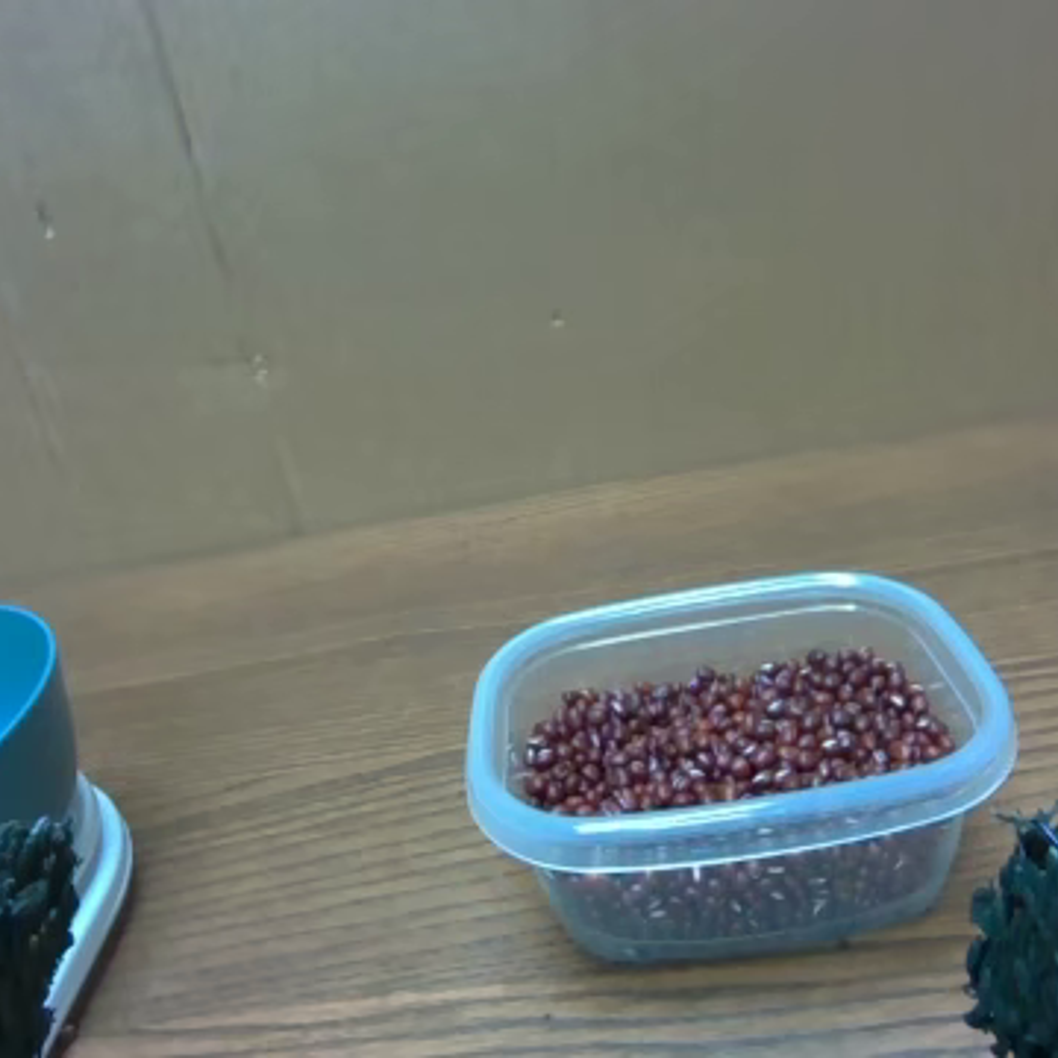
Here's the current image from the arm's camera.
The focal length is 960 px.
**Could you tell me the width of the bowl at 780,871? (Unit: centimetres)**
15.1 centimetres

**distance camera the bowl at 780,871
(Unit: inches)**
10.4 inches

